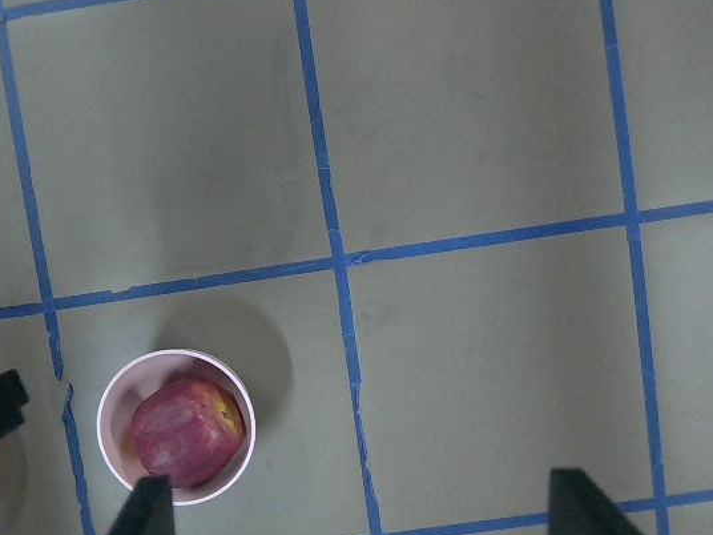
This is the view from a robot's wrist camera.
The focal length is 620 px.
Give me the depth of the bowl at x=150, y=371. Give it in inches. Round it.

20 inches

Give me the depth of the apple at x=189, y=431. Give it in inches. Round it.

18 inches

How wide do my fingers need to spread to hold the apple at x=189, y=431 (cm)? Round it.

8 centimeters

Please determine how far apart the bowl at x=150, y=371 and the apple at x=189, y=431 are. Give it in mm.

67 millimeters

